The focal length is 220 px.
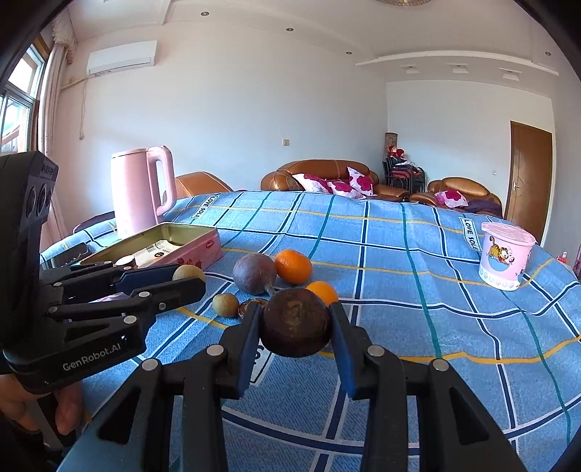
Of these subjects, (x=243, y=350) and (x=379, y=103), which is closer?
(x=243, y=350)

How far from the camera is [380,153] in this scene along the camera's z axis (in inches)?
151.60

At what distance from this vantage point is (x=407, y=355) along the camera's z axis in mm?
151

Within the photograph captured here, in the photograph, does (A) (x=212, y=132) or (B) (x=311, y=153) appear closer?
(A) (x=212, y=132)

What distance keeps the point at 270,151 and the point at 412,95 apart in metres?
3.19

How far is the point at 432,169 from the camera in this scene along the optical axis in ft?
10.91

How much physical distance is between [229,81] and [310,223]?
2.59 metres

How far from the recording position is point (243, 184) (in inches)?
100.89

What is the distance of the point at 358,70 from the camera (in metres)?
2.94

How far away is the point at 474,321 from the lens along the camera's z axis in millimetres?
177

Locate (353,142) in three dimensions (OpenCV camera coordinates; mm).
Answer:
(1012, -1824, 3367)

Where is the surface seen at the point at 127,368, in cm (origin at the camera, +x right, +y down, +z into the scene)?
(-14.3, 10.2, 13.2)

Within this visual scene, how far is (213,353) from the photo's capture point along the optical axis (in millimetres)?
72

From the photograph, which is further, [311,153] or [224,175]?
[311,153]

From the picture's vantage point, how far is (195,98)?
1856 mm

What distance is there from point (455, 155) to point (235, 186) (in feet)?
12.09

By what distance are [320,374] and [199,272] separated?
0.12m
